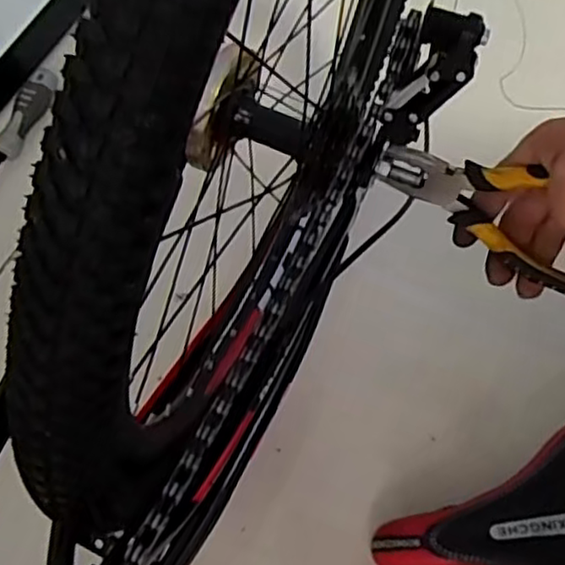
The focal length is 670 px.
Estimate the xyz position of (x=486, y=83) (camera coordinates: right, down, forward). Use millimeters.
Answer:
(228, -222, 739)

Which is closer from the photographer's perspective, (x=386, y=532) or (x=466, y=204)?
(x=466, y=204)

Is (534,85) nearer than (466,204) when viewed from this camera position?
No

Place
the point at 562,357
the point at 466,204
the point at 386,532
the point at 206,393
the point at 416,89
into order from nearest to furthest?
the point at 416,89 < the point at 466,204 < the point at 206,393 < the point at 386,532 < the point at 562,357

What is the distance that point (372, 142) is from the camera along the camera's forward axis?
16.48 inches

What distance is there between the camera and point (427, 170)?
436 millimetres

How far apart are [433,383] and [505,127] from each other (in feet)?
1.162

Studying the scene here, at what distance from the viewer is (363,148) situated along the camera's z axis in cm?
41.5

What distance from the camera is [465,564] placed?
1.799 ft

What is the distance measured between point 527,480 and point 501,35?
0.465 metres

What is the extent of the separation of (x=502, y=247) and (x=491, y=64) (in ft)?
1.220

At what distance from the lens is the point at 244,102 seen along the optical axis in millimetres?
445

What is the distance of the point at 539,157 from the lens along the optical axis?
1.315ft

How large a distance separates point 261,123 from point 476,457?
1.516ft

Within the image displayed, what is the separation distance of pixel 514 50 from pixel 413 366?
425 millimetres

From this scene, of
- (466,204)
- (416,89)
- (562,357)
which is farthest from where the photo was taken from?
(562,357)

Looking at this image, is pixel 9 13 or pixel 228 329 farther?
pixel 9 13

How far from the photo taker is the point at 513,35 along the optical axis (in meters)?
0.718

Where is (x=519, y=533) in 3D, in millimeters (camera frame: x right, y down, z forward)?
(185, 195, 534)

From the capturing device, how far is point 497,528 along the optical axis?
54.1cm

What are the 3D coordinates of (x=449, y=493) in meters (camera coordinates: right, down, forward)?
(0.180, 0.227, 0.736)

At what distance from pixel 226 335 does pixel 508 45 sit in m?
0.444

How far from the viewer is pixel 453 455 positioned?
749 millimetres
